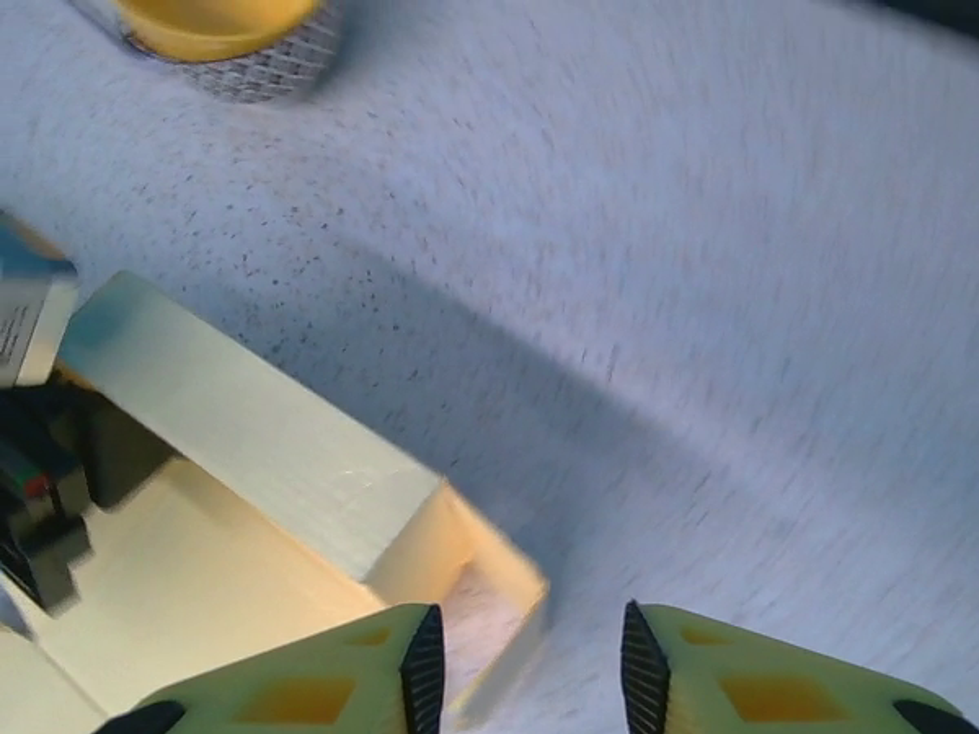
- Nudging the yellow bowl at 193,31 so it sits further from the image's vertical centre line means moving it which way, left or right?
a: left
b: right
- a: left
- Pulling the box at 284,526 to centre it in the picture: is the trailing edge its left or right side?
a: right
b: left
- b: left
